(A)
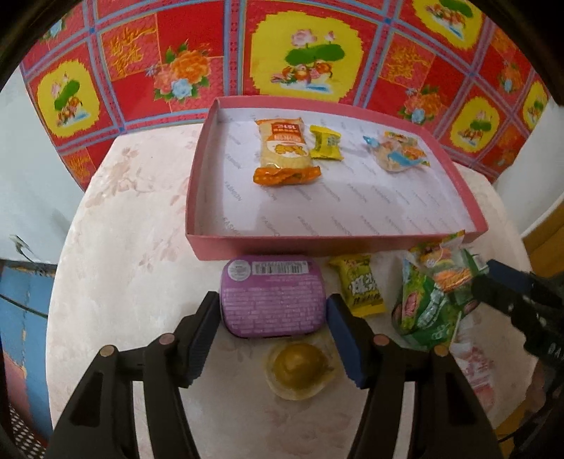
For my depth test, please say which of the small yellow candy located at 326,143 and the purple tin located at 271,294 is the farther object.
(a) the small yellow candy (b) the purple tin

a

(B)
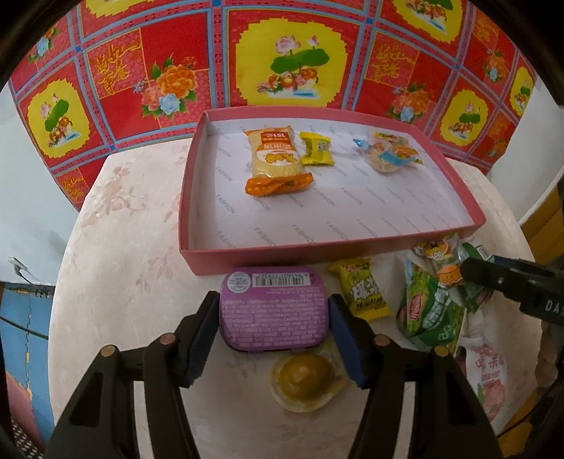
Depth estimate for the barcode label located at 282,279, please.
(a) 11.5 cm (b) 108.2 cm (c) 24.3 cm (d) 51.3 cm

a

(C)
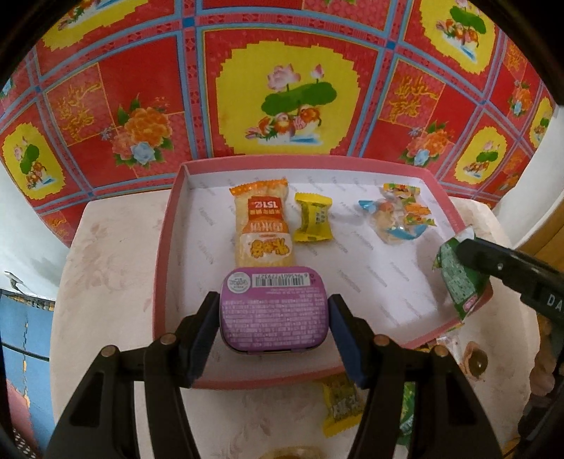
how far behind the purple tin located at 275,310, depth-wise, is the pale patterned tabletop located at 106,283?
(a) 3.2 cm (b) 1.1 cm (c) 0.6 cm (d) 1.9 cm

a

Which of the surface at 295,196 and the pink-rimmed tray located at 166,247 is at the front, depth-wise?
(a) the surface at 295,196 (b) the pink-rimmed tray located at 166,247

b

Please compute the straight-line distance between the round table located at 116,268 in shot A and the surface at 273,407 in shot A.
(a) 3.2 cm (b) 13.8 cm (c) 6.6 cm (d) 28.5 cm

b

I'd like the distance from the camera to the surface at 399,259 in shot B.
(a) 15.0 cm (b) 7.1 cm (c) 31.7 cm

a

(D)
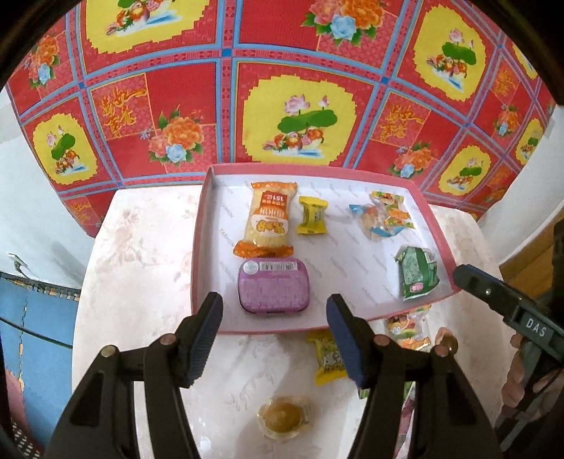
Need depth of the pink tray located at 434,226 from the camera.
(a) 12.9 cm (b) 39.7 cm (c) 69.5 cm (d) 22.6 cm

d

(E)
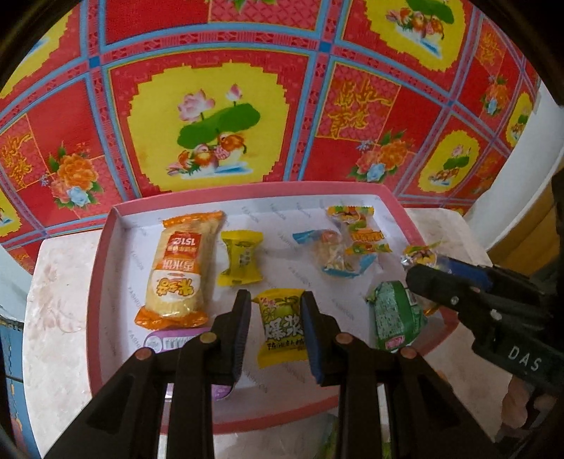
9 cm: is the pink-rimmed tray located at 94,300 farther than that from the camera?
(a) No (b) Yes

b

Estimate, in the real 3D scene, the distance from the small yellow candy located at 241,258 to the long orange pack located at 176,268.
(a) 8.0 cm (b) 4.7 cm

b

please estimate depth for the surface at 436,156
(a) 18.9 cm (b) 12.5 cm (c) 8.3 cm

a

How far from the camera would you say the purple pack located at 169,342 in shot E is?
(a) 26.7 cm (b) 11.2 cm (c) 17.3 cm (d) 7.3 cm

b

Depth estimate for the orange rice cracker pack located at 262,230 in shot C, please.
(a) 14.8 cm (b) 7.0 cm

a

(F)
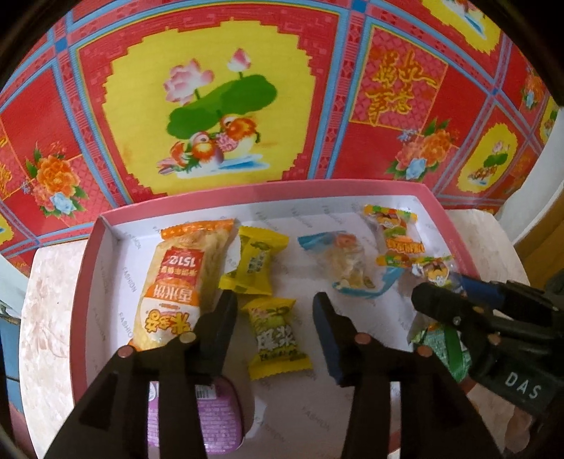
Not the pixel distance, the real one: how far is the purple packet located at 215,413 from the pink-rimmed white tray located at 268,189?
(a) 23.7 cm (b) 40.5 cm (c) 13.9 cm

c

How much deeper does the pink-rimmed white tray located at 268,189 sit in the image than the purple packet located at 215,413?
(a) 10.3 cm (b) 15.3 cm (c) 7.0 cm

c

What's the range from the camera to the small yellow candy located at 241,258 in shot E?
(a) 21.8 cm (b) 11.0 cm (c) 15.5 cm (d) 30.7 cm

c

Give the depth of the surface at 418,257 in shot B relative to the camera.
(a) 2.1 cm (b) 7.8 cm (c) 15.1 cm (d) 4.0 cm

c

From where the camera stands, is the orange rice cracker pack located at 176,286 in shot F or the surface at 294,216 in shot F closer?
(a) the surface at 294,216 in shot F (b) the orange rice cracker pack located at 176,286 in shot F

b

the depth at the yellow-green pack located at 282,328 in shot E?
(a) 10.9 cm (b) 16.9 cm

a

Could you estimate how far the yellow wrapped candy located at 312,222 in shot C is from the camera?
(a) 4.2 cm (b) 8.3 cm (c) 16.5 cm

c

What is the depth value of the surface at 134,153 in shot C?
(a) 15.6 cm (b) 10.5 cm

a

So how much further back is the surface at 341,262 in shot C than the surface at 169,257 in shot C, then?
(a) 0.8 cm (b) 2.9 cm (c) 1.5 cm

b

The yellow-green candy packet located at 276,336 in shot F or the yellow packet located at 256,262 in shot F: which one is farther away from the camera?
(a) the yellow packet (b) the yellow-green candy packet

a

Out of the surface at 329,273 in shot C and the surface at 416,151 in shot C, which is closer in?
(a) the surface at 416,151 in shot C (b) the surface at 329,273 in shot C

b

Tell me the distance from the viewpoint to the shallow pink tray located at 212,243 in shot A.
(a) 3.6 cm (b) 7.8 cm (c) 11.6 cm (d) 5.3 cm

c

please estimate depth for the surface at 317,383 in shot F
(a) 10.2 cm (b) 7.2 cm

a

